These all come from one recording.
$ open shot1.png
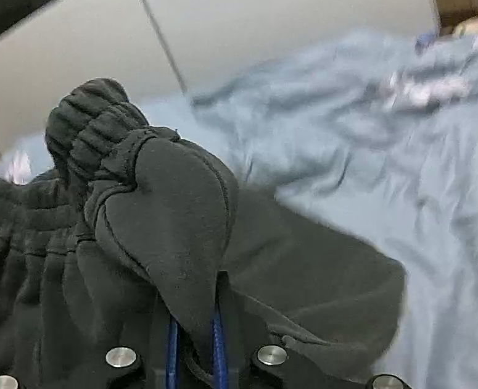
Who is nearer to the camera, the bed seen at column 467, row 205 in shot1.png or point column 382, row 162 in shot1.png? the bed seen at column 467, row 205 in shot1.png
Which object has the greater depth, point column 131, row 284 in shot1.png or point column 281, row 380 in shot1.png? point column 131, row 284 in shot1.png
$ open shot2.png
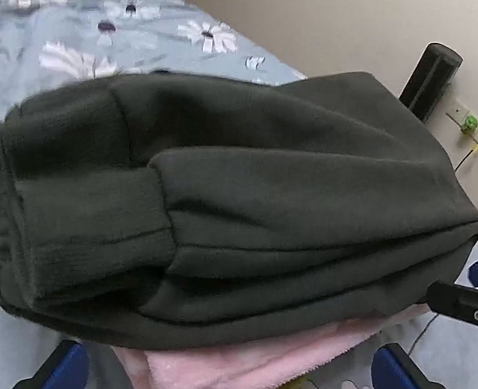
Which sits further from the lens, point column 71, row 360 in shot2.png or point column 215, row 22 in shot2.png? point column 215, row 22 in shot2.png
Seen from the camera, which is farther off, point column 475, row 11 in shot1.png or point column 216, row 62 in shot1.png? point column 475, row 11 in shot1.png
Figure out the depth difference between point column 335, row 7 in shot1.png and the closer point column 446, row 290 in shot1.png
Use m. 0.859 m
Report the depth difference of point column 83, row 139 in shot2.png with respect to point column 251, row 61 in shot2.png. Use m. -0.539 m
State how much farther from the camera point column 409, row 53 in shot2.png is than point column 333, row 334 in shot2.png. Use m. 1.144 m
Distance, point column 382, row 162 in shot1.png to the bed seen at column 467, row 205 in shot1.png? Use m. 0.183 m
